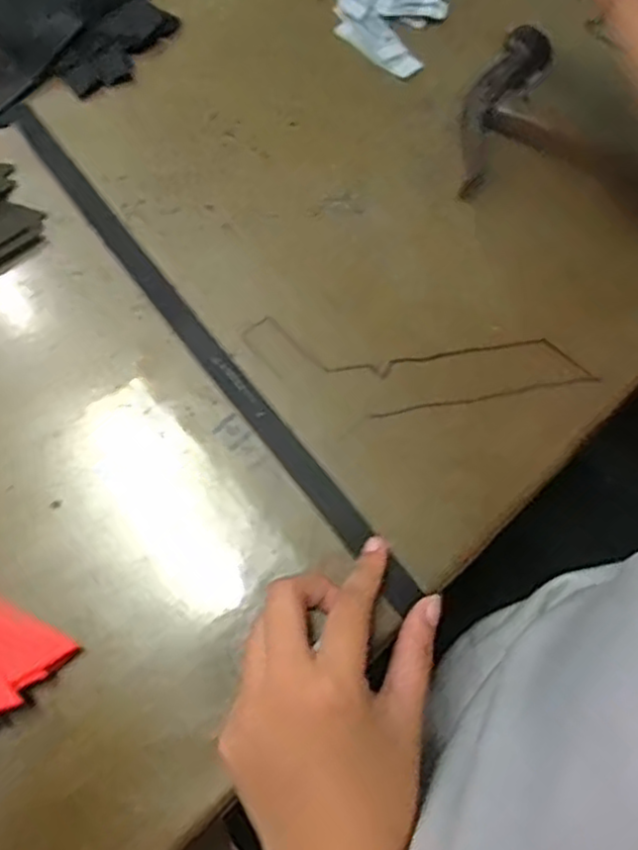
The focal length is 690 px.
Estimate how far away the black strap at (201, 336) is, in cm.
38.9
